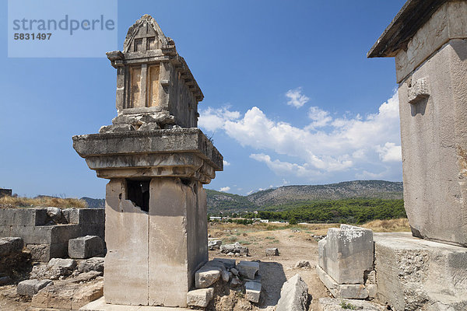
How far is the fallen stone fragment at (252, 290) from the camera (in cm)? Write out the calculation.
Edges: (253, 281), (253, 302)
True size ~ 29.8 cm
Apparent size = 302 - 281 = 21 px
Focal length ~ 280 px
Depth = focal length * true size / apparent size = 280 * 29.8 / 21 = 397.3 cm
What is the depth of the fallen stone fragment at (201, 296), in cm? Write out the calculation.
Edges: (186, 297), (212, 297)
True size ~ 32.2 cm
Apparent size = 212 - 186 = 26 px
Depth = focal length * true size / apparent size = 280 * 32.2 / 26 = 346.8 cm
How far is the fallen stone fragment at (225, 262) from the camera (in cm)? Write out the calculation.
Edges: (211, 260), (236, 262)
True size ~ 40.5 cm
Apparent size = sqrt((236 - 211)**2 + (262 - 260)**2) = 25 px
Depth = focal length * true size / apparent size = 280 * 40.5 / 25 = 453.6 cm
